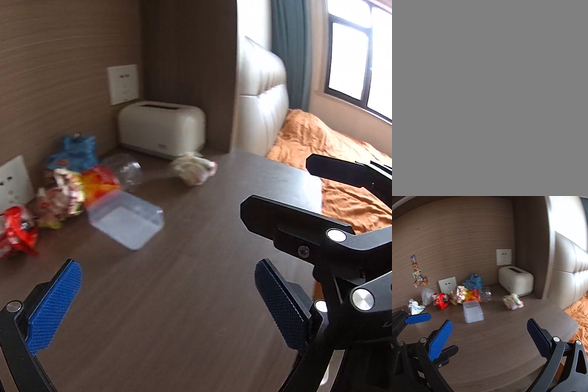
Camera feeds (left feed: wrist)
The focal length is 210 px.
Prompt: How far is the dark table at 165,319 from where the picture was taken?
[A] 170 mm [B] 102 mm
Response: A

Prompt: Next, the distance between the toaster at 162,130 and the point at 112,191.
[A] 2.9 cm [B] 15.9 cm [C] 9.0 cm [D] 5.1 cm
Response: B

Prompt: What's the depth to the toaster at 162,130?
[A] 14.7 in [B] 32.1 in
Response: A

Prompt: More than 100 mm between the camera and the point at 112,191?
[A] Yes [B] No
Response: A

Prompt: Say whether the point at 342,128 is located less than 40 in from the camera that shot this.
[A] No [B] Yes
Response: A

